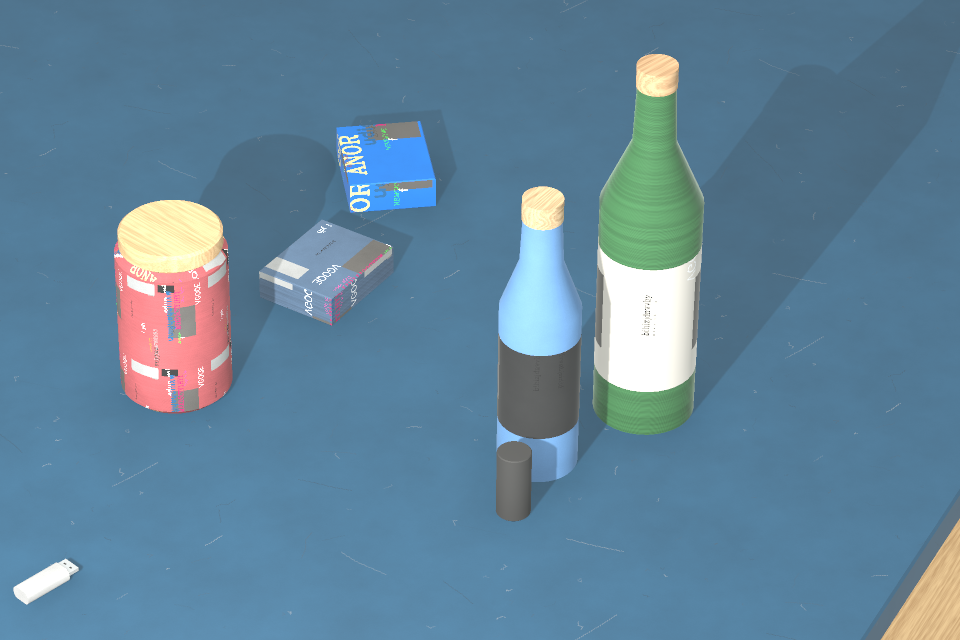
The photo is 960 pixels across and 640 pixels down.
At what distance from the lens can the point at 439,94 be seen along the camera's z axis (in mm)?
3280

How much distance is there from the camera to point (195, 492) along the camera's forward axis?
284.2 centimetres

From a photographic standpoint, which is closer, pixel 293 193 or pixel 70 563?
pixel 70 563

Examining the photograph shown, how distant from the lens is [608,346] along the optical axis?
9.420 ft

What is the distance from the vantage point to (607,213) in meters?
2.81

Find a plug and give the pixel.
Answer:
[45, 581]

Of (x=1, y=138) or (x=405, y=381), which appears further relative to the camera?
(x=1, y=138)

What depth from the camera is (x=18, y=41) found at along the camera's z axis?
3341 millimetres

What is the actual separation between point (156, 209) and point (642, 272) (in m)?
0.37

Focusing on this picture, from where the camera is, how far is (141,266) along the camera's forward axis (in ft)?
9.32

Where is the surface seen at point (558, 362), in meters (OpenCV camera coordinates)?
(0.056, 0.030, 2.795)

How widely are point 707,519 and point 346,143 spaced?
20.74 inches

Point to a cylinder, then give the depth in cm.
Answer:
(513, 481), 279.6 cm

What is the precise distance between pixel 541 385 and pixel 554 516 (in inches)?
3.85

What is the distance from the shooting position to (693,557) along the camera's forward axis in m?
2.79

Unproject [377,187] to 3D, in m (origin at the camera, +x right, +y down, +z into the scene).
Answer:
(-0.082, -0.106, 3.125)

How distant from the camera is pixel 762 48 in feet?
10.97

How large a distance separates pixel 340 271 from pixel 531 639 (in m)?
0.43

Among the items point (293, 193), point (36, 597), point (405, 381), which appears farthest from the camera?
point (293, 193)
